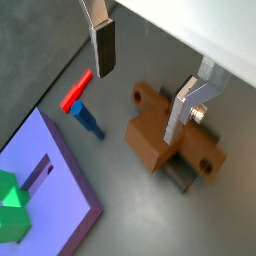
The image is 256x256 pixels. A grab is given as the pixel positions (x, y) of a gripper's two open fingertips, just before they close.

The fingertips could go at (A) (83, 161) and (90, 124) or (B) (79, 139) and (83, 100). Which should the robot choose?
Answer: B

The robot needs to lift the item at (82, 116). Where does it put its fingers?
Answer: [[77, 130], [93, 105]]

